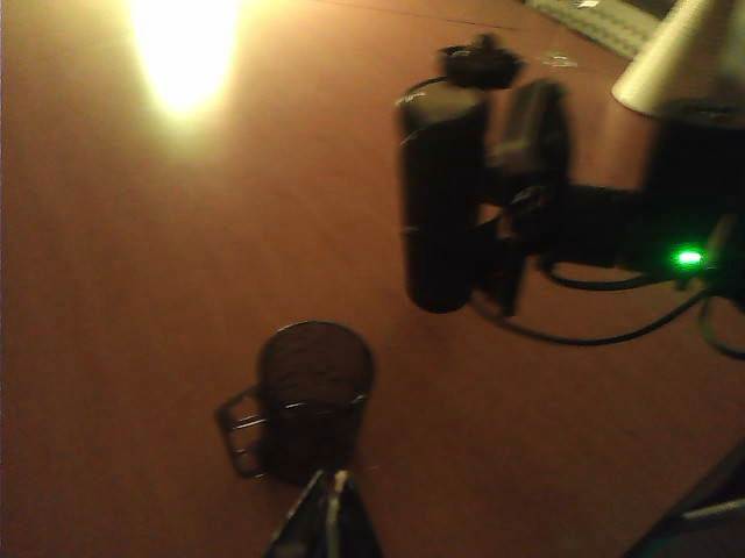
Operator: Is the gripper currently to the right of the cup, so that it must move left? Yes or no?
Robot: Yes
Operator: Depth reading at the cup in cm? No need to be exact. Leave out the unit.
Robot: 39
